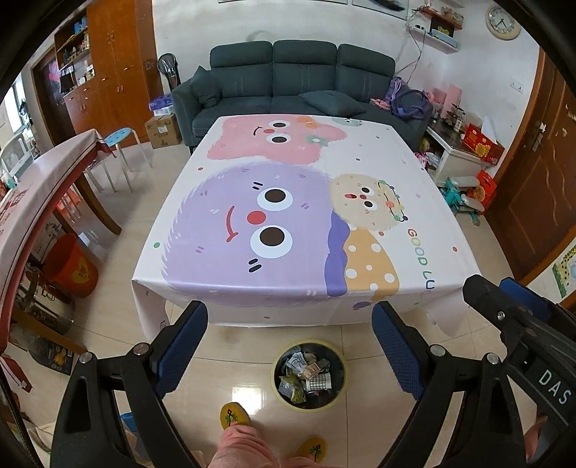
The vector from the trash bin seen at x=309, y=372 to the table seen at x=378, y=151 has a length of 71.7 centimetres.
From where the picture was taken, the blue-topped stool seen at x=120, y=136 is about 116.9 centimetres away.
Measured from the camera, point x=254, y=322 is 41.8 centimetres away.
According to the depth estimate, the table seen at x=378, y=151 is 55.7 centimetres from the camera.
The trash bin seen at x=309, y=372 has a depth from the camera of 64.0 centimetres.
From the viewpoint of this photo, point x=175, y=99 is 122.1 centimetres away.
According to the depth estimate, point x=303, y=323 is 42.2 centimetres from the camera.
